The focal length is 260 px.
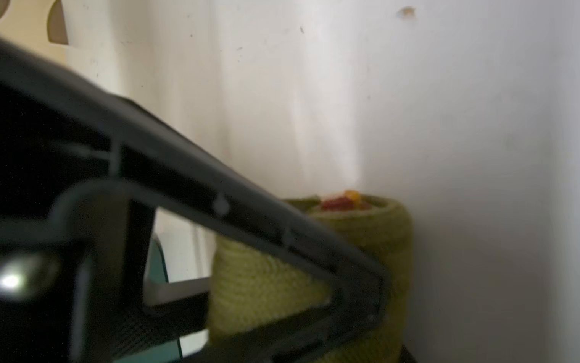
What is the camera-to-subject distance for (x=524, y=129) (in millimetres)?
58

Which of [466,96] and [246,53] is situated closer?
[466,96]

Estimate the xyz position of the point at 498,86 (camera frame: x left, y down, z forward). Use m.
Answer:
(-0.052, -0.022, 0.061)

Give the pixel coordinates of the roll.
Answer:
[375, 230]

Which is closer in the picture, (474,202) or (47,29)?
(474,202)

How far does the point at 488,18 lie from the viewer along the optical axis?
62mm

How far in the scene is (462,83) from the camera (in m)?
0.067

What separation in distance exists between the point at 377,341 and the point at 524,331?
0.126 feet

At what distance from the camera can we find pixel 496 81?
6.1 cm

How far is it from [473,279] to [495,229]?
0.015 metres

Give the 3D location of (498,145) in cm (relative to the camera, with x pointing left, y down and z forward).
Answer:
(-5.3, -0.8, 6.2)

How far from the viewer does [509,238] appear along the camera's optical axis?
62 millimetres

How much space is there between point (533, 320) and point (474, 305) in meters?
0.013

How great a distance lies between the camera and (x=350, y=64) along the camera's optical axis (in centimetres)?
9.0

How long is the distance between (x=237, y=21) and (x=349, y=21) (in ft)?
0.228

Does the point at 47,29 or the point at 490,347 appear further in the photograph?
the point at 47,29

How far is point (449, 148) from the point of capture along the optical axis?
0.070m

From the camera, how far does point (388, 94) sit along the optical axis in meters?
0.081
